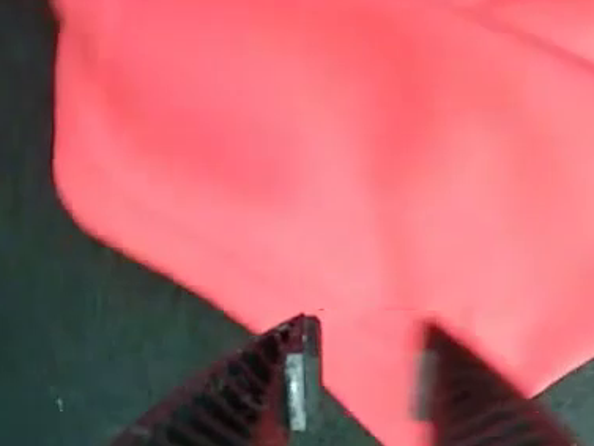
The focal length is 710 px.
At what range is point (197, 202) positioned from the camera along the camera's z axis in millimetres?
153

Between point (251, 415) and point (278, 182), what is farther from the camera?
point (278, 182)

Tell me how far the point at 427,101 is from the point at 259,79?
35 mm

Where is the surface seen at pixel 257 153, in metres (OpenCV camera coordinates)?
(-0.008, -0.014, 0.148)

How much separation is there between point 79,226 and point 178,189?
2.7 centimetres

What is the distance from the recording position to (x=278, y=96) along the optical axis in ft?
0.481

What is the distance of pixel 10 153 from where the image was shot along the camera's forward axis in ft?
0.524

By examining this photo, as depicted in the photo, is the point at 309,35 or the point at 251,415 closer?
the point at 251,415

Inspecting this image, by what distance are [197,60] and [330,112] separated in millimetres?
29

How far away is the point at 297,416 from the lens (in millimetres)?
125

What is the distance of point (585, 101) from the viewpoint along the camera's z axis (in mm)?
139

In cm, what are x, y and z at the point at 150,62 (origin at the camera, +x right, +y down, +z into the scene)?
(-3.0, -3.3, 15.0)

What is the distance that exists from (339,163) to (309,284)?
28 millimetres

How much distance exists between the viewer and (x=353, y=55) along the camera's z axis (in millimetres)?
145

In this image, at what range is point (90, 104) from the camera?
0.503 ft

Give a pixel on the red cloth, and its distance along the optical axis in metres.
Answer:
[397, 125], 0.144 metres

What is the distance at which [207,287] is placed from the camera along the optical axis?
16.6 cm
